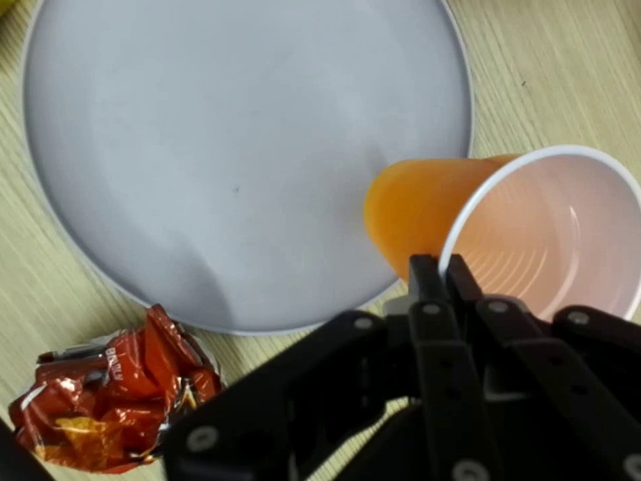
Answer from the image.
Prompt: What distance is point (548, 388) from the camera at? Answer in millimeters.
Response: Roughly 88 millimeters

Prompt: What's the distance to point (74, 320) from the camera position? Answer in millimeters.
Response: Roughly 330 millimeters

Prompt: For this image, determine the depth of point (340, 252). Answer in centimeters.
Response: Roughly 32.8 centimeters

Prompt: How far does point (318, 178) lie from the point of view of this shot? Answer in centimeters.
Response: Roughly 31.7 centimeters

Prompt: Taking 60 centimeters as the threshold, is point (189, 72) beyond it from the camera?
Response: No

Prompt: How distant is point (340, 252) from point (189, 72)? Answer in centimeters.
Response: Roughly 14.5 centimeters

